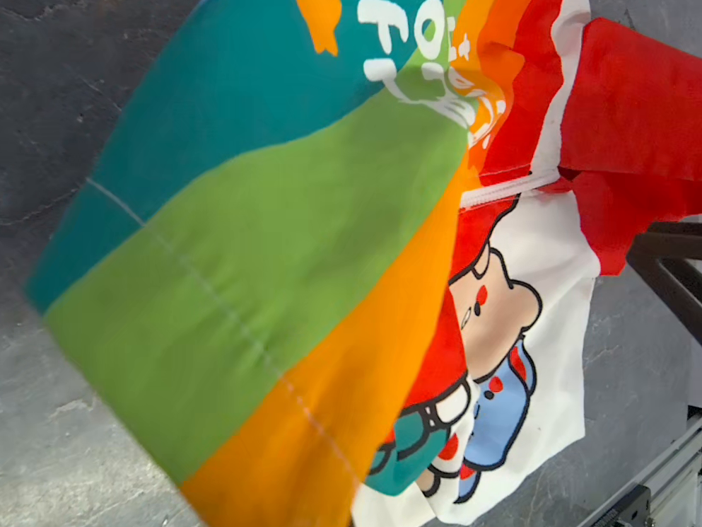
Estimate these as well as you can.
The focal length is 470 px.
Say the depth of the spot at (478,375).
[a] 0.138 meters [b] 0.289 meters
b
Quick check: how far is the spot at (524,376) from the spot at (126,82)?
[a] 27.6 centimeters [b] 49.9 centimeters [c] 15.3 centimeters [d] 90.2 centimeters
a
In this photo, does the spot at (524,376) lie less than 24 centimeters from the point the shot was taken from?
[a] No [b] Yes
a
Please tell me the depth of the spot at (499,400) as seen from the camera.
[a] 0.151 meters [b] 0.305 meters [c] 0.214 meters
b
